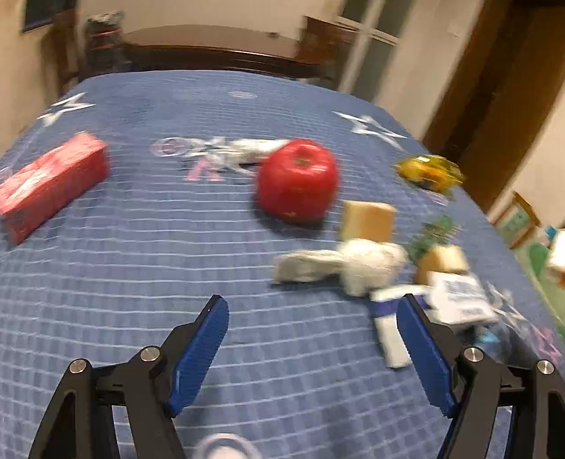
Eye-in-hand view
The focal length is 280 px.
> Find the depth of the surface at (272, 358).
Approx. 157 mm.
> Estimate the distance from the camera to the surface at (177, 236).
Approx. 208 mm.
> How much deeper does the surface at (229, 22) sit in the image than the surface at (231, 38)?
Approx. 485 mm.
> Judge whether the surface at (82, 288) lies more than 250 mm away from the camera. Yes or no?
No.
> What's the camera depth reading for the surface at (152, 334)?
Approx. 149 mm.
> What distance separates the surface at (326, 407) from the camera?
Approx. 139 mm.
> What is the distance between the surface at (231, 38) and the surface at (272, 358), measured point to point?
Approx. 1289 mm.
> How much is the distance from the surface at (82, 288) to the surface at (229, 22)?
Approx. 2011 mm.
